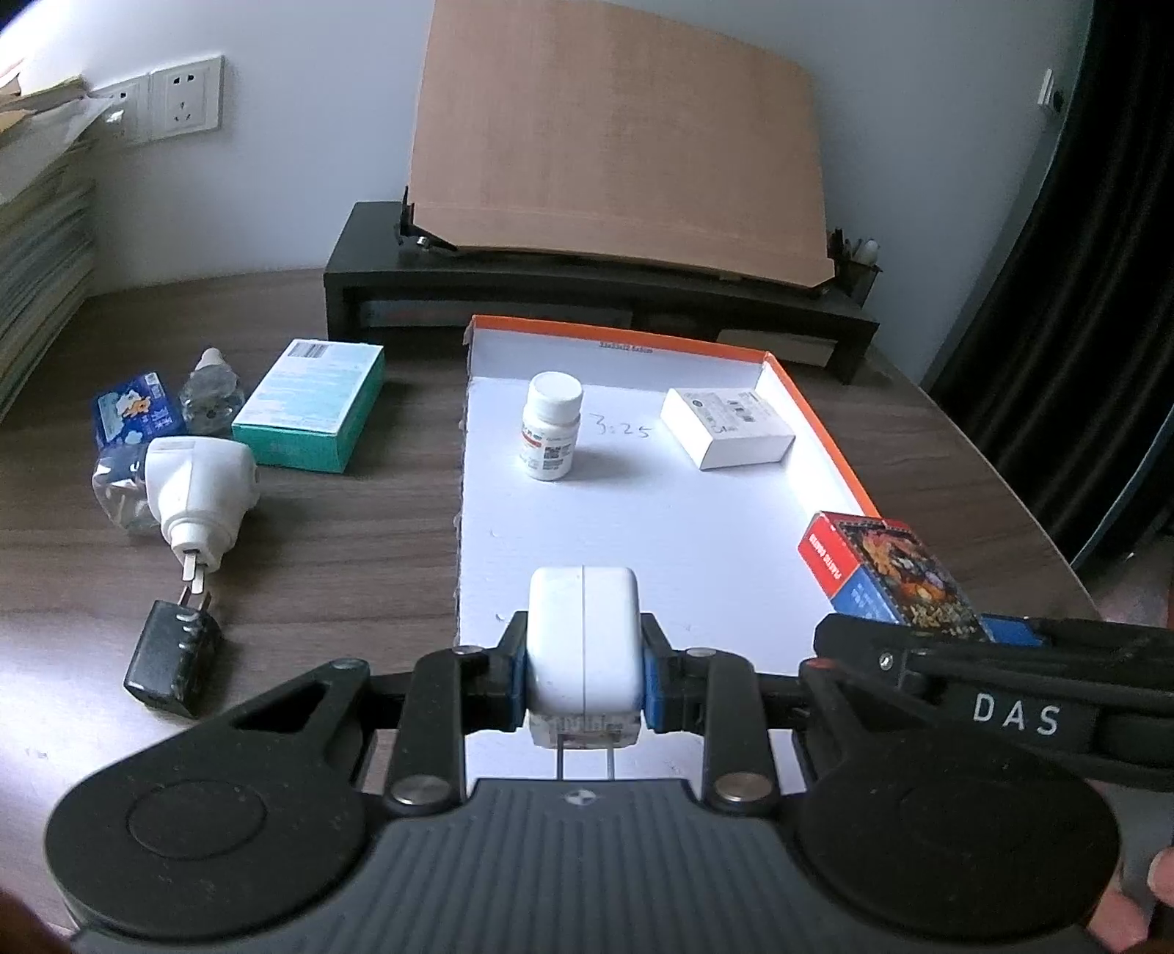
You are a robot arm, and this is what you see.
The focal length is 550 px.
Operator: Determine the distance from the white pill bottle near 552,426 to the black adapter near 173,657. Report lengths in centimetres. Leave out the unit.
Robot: 22.7
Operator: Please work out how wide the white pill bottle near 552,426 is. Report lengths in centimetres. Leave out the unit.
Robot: 3.2
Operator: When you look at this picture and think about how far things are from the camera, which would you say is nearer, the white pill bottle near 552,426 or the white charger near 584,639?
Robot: white charger
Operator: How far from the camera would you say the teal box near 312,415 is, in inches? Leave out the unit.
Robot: 11.3
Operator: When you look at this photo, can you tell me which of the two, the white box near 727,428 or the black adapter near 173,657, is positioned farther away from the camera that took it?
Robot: white box
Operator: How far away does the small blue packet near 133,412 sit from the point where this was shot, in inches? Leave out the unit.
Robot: 10.0
